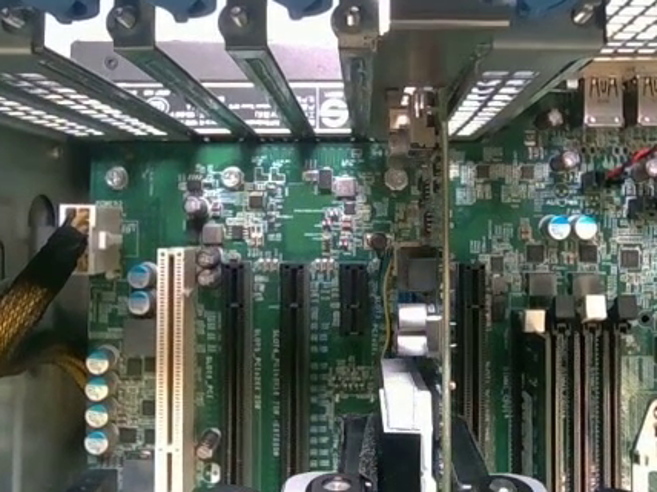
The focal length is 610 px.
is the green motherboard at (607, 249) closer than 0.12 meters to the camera no
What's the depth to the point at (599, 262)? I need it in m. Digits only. 0.211
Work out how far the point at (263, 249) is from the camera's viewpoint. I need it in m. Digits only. 0.219
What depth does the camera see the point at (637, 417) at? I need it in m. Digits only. 0.211
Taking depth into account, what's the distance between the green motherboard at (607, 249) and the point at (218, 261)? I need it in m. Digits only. 0.138
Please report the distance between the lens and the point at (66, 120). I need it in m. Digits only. 0.178
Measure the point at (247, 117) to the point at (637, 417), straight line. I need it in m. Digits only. 0.170
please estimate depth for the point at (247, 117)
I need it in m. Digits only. 0.188
